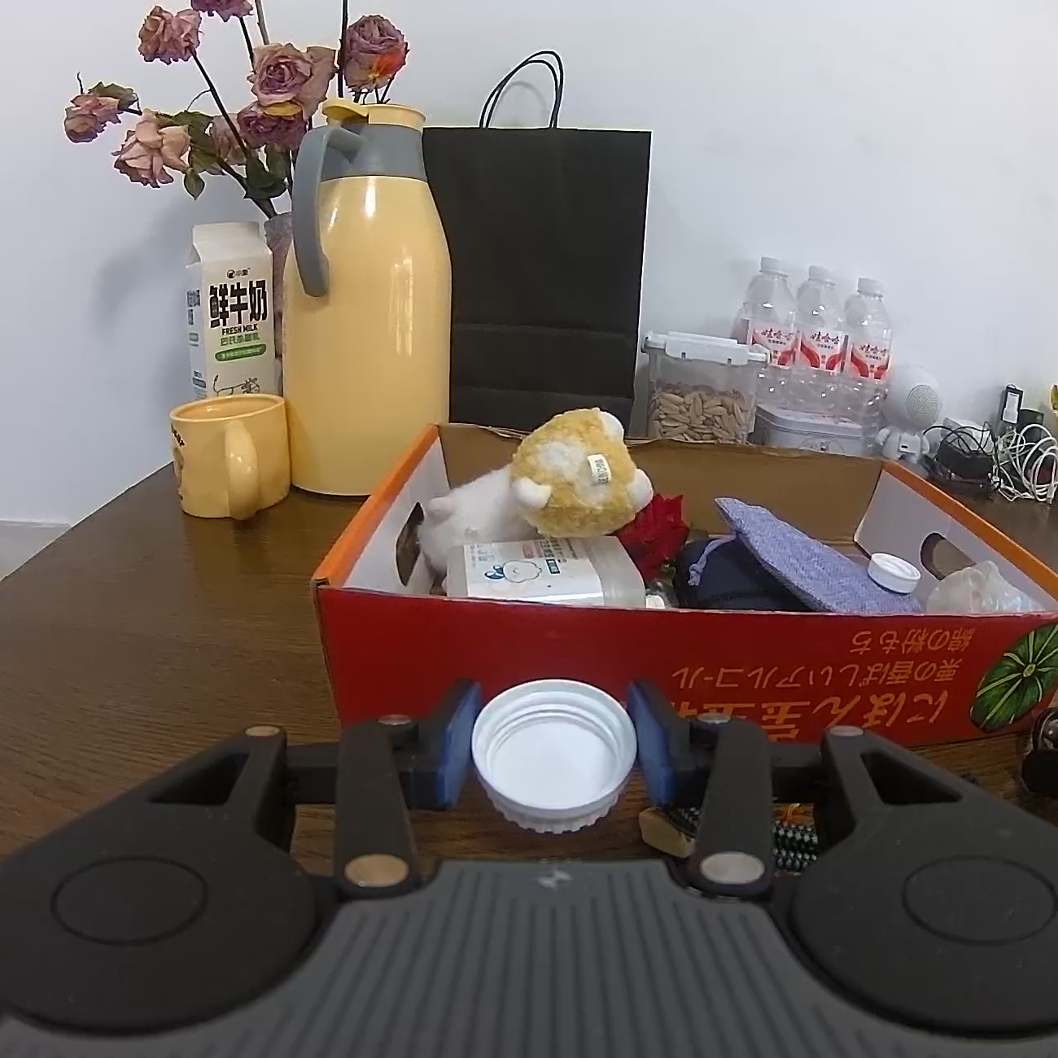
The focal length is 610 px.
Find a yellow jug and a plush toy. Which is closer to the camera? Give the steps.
Yellow jug: at (368, 269), depth ≈ 39.2 cm
Plush toy: at (576, 483), depth ≈ 24.5 cm
Depths: 24.5 < 39.2
Closer: plush toy
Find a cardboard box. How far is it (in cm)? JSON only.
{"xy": [797, 674], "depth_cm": 19.8}
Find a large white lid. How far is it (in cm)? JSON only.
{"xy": [553, 747], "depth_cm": 12.9}
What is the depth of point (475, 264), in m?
0.531
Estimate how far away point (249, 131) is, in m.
0.380
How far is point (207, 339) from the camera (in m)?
0.462
